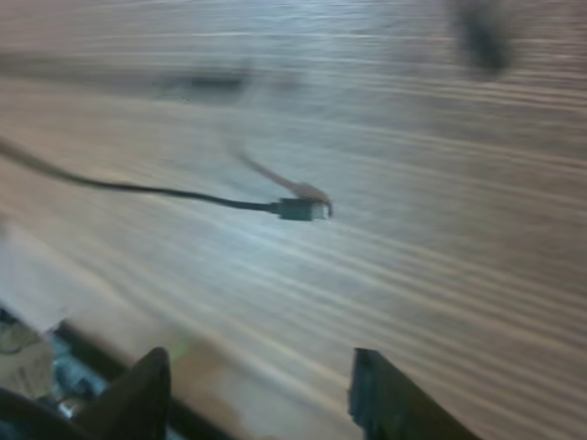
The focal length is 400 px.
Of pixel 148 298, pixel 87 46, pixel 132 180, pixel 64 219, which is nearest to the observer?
pixel 87 46

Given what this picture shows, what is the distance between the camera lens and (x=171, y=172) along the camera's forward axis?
0.776 ft

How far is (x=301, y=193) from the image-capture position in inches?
7.60

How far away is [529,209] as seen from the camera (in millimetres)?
145

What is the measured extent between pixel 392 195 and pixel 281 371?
14.5cm

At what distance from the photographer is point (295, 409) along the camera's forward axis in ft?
0.872

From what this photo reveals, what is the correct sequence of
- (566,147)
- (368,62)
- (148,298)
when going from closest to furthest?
(566,147), (368,62), (148,298)

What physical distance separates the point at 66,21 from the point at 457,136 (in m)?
0.232

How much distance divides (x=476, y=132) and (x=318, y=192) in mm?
70

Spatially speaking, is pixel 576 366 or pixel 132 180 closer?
pixel 576 366

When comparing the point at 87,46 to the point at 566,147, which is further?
the point at 87,46

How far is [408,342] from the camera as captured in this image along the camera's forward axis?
195 millimetres

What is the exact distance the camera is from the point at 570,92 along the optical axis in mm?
126

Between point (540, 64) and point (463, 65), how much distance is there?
0.071ft

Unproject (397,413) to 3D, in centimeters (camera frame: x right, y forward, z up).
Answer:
(1.8, 7.0, -3.3)

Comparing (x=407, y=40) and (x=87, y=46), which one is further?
(x=87, y=46)

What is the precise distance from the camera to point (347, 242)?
7.49 inches

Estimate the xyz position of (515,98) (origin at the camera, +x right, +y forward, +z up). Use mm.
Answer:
(71, 134, 39)

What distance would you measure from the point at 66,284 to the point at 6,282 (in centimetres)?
18.0

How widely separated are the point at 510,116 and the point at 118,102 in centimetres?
20.7

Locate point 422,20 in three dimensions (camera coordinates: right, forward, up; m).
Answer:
(0.043, 0.138, 0.067)

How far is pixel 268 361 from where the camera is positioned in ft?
0.854

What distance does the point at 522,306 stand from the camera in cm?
15.9
